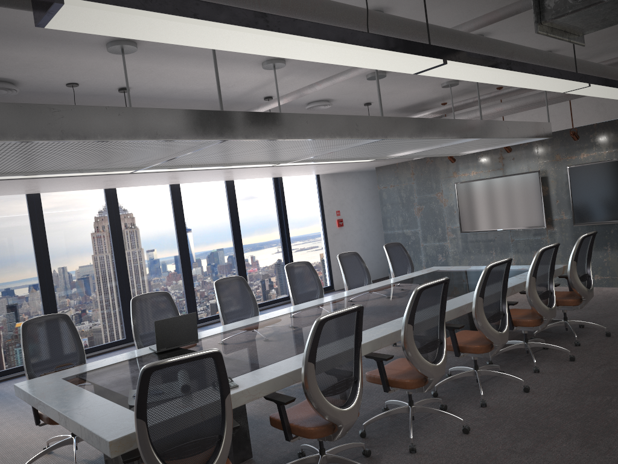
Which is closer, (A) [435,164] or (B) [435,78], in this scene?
(B) [435,78]

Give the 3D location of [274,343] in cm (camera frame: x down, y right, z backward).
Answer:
(90, -28, -431)

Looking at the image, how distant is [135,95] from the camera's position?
20.2 ft

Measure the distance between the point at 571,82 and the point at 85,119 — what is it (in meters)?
3.38

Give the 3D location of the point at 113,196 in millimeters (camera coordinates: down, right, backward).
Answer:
(-580, -3162, -8640)

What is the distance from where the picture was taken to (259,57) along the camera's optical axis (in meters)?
5.35

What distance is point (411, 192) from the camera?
10899 mm

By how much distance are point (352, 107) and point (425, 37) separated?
509cm

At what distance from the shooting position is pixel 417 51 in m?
2.73

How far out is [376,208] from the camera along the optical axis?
41.9 ft

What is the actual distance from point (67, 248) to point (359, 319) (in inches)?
246

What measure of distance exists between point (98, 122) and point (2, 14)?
1.43m

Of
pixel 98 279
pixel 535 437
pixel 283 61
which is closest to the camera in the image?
pixel 535 437

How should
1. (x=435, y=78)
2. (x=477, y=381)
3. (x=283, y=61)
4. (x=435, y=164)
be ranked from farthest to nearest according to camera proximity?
(x=435, y=164)
(x=435, y=78)
(x=283, y=61)
(x=477, y=381)

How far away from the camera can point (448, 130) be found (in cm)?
523

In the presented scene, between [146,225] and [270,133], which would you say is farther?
[146,225]

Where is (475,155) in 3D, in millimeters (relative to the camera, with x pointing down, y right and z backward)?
(-1390, 3027, -9743)

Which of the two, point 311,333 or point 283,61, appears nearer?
point 311,333

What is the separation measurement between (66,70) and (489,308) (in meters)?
4.38

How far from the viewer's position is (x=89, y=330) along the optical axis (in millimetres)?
8277

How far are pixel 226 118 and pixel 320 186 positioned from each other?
8.14 m

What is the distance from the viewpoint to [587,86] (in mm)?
4193

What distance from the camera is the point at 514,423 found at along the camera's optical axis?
3.99 meters
